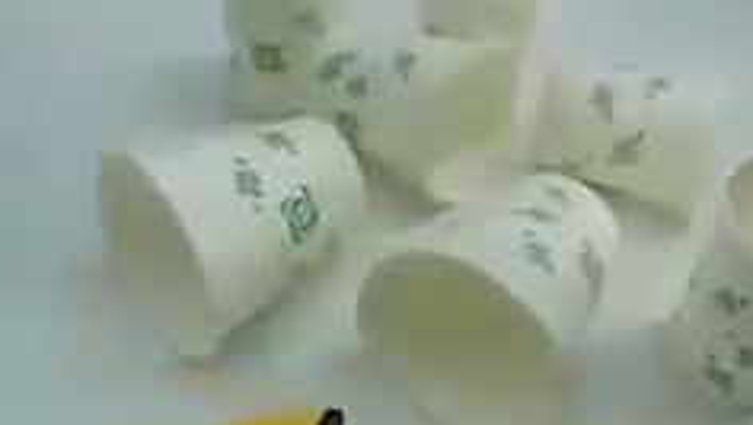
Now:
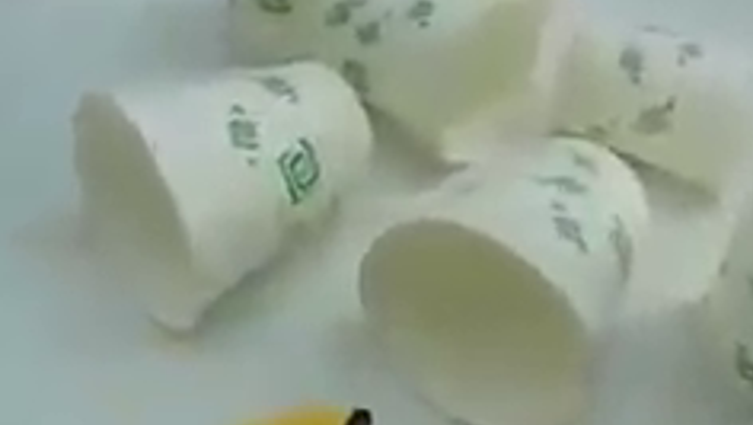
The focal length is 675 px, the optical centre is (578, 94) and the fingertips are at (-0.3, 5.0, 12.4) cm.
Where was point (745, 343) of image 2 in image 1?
[713, 352]
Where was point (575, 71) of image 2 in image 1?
[552, 111]
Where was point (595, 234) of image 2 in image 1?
[562, 258]
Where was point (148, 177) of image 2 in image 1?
[168, 227]
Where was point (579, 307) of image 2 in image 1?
[550, 325]
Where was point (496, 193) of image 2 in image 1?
[477, 226]
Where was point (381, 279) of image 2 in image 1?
[376, 309]
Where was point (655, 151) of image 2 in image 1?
[628, 180]
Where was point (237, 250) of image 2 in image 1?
[247, 289]
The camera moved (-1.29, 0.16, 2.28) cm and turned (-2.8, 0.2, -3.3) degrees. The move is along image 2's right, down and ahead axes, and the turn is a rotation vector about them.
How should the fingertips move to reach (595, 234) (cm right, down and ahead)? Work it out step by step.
Same point in image 1: (562, 258)
Lens distortion: small
Without the rotation = (562, 258) rotated by (2.8, -0.2, 3.3) degrees = (551, 222)
Disparity in x = 551 − 595 = -44 px
Pixels from centre = 551 − 578 = -27 px
Depth = (focal length × move right − pixels from centre × move ahead) ÷ disparity = (675 × (-1.29) − (-27) × 2.28) ÷ (-44) = (-870.75 − (-61.56)) ÷ (-44) = -809.19 ÷ (-44) = 18.4 cm
Right of the camera = (x − centre x) × depth ÷ focal length = (595 − 578) × 18.4 ÷ 675 = 0.5 cm
Down from the camera = (y − centre y) × depth ÷ focal length = (234 − 94) × 18.4 ÷ 675 = 3.8 cm
From the fingertips = (right, down, depth) − fingertips = (0.5, 3.8, 18.4) − (-0.3, 5.0, 12.4) = (0.8, -1.2, 6.0) cm
Between the fingers? no
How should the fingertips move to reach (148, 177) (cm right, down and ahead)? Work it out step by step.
Same point in image 1: (168, 227)
Lens distortion: too large to triangulate
Depth ≈ 15.0 cm
Right of the camera ≈ -11.3 cm
Down from the camera ≈ 2.2 cm
From the fingertips = (right, down, depth) − fingertips = (-11.3, 2.2, 15.0) − (-0.3, 5.0, 12.4) = (-11.0, -2.8, 2.6) cm
Between the fingers? no
